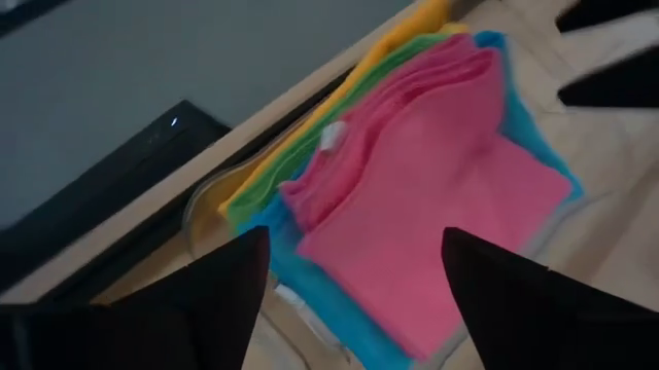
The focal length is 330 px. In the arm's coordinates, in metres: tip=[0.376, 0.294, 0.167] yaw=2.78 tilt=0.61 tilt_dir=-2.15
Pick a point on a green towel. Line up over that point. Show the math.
Green towel: pixel (252, 200)
Going straight down, the gripper lands at: (331, 256)
Error right in the picture ≈ -0.044 m
Error up in the picture ≈ 0.031 m
Picture right, in the arm's axes = (cos(yaw), sin(yaw)) = (cos(2.78), sin(2.78)) = (-0.935, 0.354)
Picture up, in the arm's axes = (-sin(yaw), cos(yaw)) = (-0.354, -0.935)
Move = error right · picture right + error up · picture up = -0.044 · (-0.935, 0.354) + 0.031 · (-0.354, -0.935) = (0.030, -0.045) m
Target = tip + move = (0.376, 0.294) + (0.030, -0.045) = (0.406, 0.249) m
Distance to move = √(0.030² + (-0.045)²) = 0.054 m
Lined up to begin with (within 0.02 m)? 0.054 ≥ 0.02, so no
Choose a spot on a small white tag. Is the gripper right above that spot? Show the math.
Small white tag: pixel (333, 130)
Going straight down, the gripper lands at: (331, 256)
Error right in the picture ≈ -0.002 m
Error up in the picture ≈ 0.064 m
Picture right, in the arm's axes = (cos(yaw), sin(yaw)) = (cos(2.78), sin(2.78)) = (-0.935, 0.354)
Picture up, in the arm's axes = (-sin(yaw), cos(yaw)) = (-0.354, -0.935)
Move = error right · picture right + error up · picture up = -0.002 · (-0.935, 0.354) + 0.064 · (-0.354, -0.935) = (-0.021, -0.061) m
Target = tip + move = (0.376, 0.294) + (-0.021, -0.061) = (0.355, 0.233) m
Distance to move = √((-0.021)² + (-0.061)²) = 0.065 m
Lined up (within 0.02 m)? 0.065 ≥ 0.02, so no
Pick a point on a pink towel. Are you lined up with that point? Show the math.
Pink towel: pixel (449, 176)
Going straight down, the gripper lands at: (331, 256)
Error right in the picture ≈ 0.069 m
Error up in the picture ≈ 0.045 m
Picture right, in the arm's axes = (cos(yaw), sin(yaw)) = (cos(2.78), sin(2.78)) = (-0.935, 0.354)
Picture up, in the arm's axes = (-sin(yaw), cos(yaw)) = (-0.354, -0.935)
Move = error right · picture right + error up · picture up = 0.069 · (-0.935, 0.354) + 0.045 · (-0.354, -0.935) = (-0.080, -0.018) m
Target = tip + move = (0.376, 0.294) + (-0.080, -0.018) = (0.296, 0.276) m
Distance to move = √((-0.080)² + (-0.018)²) = 0.082 m
Lined up (within 0.02 m)? 0.082 ≥ 0.02, so no
